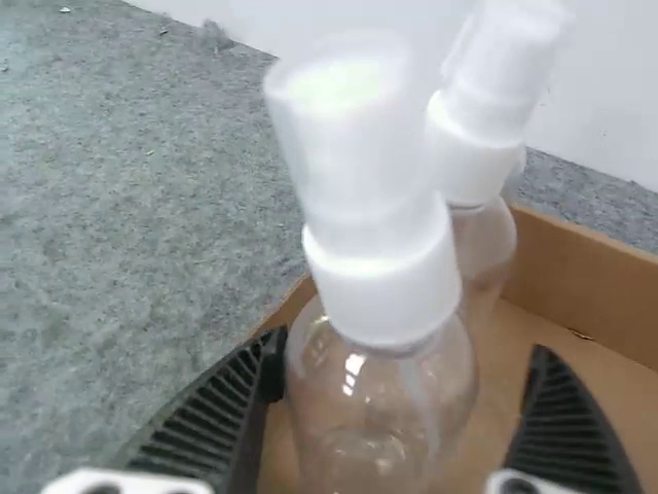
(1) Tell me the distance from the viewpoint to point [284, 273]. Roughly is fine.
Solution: ~25 centimeters
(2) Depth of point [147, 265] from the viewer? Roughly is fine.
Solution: ~25 centimeters
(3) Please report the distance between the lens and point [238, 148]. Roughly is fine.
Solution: ~33 centimeters
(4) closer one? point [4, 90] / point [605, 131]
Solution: point [605, 131]
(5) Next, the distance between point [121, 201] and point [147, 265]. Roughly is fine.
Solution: ~6 centimeters
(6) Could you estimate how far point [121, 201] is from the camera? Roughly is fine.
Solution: ~28 centimeters
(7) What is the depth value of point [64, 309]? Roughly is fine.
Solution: ~23 centimeters
